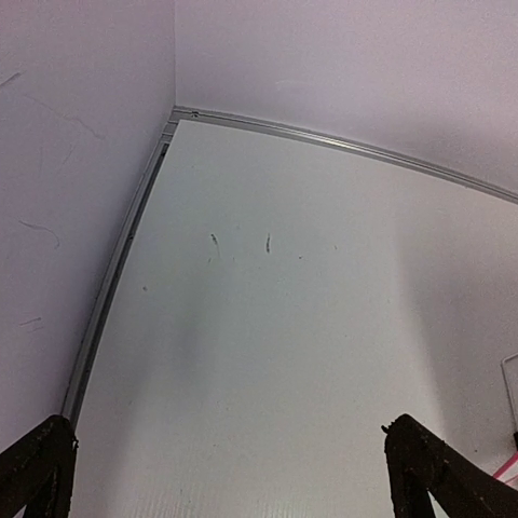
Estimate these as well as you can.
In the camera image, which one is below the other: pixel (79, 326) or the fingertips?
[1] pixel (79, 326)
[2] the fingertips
2

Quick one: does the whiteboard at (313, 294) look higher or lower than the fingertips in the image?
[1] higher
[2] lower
1

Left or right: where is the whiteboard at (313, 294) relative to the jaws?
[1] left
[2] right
2

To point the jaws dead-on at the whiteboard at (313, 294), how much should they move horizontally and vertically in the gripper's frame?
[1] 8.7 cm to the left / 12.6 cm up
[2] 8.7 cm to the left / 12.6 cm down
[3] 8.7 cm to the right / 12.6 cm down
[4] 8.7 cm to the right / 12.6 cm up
3

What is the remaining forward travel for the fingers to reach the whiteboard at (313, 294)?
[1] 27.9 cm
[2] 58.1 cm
1

